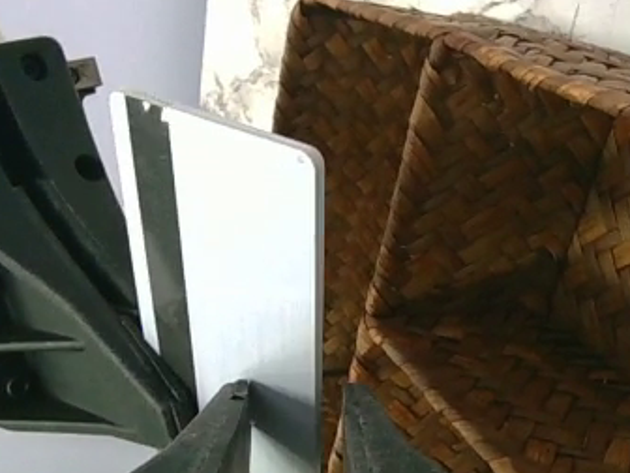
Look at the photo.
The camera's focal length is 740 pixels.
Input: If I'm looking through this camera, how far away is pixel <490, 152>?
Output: 23.7 centimeters
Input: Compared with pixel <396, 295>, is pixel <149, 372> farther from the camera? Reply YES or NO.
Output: NO
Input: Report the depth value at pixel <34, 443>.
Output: 79.6 centimeters
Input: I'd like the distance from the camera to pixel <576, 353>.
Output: 25.0 centimeters
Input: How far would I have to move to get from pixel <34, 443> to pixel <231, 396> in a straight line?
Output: 75.3 centimeters
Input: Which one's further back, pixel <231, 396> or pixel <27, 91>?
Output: pixel <27, 91>
